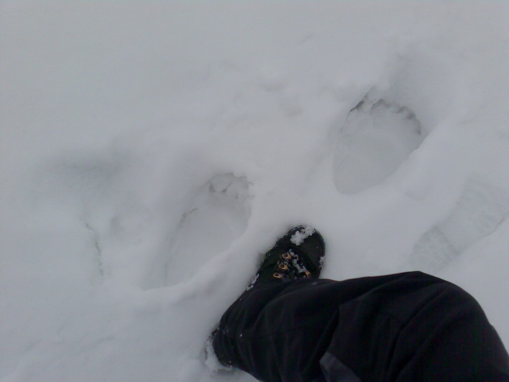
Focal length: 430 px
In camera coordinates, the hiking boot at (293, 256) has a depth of 773 mm.
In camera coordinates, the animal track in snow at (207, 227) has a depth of 819 mm.
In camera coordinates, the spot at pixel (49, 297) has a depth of 714 mm.
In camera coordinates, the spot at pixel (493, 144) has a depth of 790 mm.
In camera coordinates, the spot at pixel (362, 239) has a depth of 764 mm.
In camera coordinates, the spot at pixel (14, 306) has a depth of 707 mm.
